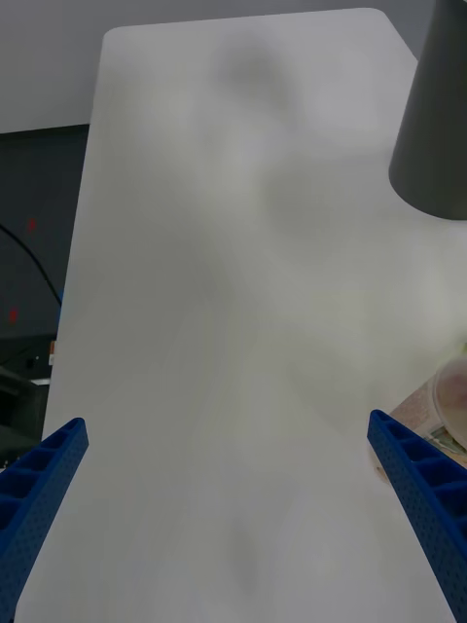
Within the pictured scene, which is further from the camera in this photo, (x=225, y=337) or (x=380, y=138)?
(x=380, y=138)

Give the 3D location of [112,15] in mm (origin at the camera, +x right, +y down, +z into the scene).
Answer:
(-448, -1146, 1445)

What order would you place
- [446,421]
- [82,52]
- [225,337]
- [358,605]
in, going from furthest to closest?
1. [82,52]
2. [225,337]
3. [358,605]
4. [446,421]

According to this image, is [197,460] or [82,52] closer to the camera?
[197,460]

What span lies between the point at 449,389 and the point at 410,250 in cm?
30.2

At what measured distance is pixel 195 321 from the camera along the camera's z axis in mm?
432

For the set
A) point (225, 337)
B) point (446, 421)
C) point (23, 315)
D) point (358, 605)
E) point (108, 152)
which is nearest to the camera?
point (446, 421)

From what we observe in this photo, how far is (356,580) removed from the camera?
0.303 m

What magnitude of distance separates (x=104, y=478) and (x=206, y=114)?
57.7cm

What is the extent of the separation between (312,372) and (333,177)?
0.311 m

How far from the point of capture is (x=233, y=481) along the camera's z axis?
1.129ft

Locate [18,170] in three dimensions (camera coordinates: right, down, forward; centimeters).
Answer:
(-94.8, -64.9, 170.6)

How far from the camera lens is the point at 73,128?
1.786m

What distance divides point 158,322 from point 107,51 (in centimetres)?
64.4

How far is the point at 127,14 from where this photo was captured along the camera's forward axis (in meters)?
1.452

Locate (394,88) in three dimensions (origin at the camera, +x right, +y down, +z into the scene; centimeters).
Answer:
(29.3, -40.3, 67.3)

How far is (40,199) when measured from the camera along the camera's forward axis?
1.610m

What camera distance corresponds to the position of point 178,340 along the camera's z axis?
0.420 meters

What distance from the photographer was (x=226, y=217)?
518 millimetres

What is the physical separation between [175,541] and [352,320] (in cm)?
28.3

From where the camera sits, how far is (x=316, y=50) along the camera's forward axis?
0.751 metres

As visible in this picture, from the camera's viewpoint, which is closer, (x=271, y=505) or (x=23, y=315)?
(x=271, y=505)

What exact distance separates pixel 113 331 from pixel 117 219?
173 millimetres
